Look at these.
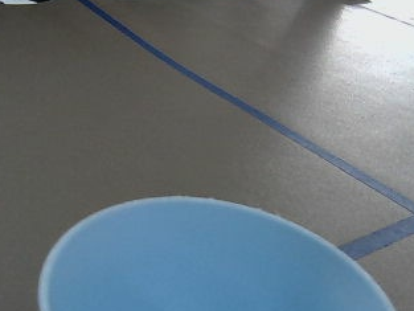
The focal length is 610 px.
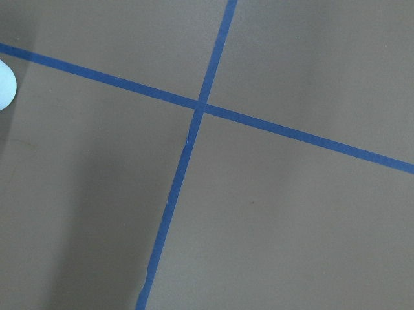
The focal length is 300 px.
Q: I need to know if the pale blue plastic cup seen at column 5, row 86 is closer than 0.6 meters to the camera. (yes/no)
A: yes
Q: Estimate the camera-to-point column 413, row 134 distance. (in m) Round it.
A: around 0.34 meters
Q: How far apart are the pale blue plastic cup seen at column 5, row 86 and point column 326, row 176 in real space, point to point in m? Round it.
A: around 0.35 meters
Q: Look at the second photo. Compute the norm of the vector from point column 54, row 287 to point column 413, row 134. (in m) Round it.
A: around 0.43 meters
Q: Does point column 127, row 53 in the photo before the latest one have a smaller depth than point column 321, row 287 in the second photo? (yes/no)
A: no
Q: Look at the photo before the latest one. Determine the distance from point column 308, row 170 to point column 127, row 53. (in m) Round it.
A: around 0.20 meters
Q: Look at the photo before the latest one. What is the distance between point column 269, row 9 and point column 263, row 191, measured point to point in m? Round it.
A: around 0.41 meters
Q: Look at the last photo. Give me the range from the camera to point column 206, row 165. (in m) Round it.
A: around 0.33 meters
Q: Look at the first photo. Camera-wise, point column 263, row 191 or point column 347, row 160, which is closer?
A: point column 263, row 191
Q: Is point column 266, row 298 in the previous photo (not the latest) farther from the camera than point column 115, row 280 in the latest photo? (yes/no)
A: no
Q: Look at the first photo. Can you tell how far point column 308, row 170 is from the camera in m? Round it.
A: around 0.38 meters
